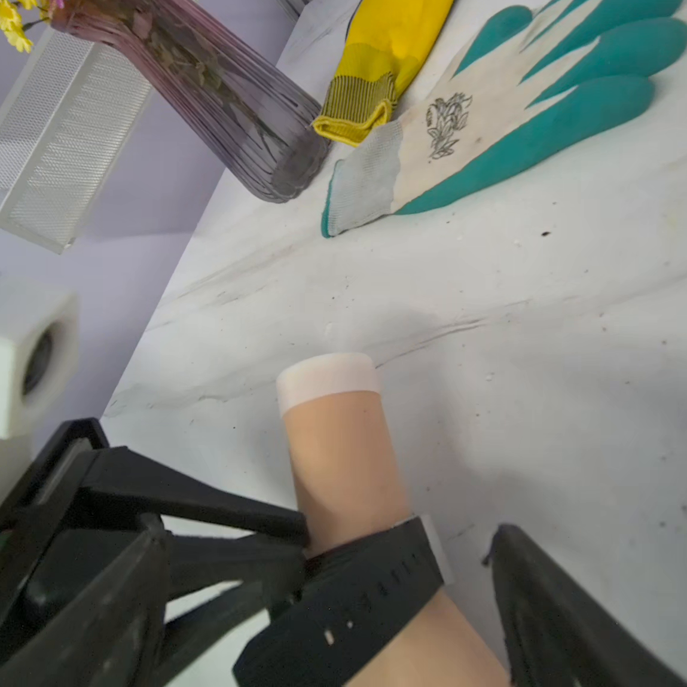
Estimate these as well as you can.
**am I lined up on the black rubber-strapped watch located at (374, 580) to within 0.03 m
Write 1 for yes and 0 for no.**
0

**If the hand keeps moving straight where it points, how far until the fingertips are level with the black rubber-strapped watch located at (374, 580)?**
0.8 in

